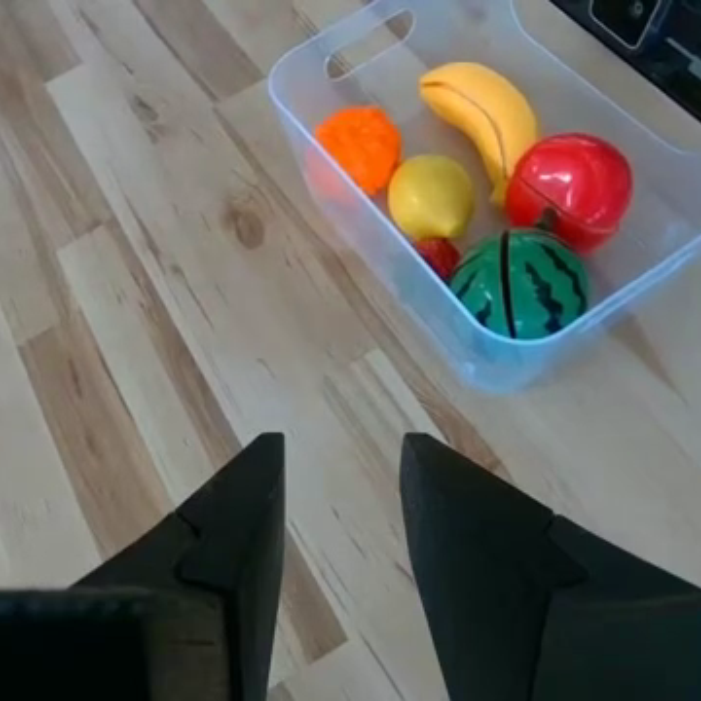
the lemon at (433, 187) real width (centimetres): 4.2
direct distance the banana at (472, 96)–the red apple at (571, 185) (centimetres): 7.8
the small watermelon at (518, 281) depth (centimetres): 27.7
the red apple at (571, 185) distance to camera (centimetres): 29.7
